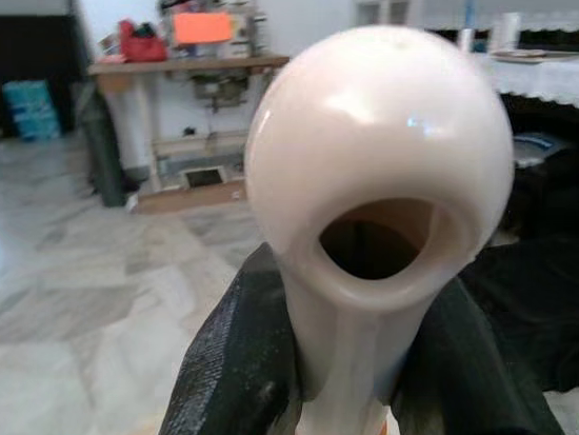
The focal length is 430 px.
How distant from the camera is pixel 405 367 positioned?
0.071 metres

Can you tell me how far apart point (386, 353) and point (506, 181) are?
3.1 cm

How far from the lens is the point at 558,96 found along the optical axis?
3.896 ft

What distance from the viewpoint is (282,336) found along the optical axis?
0.065 meters

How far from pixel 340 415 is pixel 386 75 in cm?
5.9

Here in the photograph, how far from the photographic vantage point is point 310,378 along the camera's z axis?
0.232 ft

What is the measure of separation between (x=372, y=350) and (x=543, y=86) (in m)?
1.419

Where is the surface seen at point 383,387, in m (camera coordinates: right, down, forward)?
(0.016, 0.028, 0.070)

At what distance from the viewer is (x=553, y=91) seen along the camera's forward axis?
1.202 m

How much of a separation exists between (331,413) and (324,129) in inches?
2.08

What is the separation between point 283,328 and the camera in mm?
66

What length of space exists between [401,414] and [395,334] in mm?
25

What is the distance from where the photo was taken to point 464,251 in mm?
59

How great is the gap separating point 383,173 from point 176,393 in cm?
4.2

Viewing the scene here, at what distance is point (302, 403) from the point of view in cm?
7.7

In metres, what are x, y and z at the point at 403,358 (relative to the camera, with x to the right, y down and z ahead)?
(0.018, 0.022, 0.067)

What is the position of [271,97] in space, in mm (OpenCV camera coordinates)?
(-3, -18, 63)

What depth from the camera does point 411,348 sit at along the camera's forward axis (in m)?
0.070
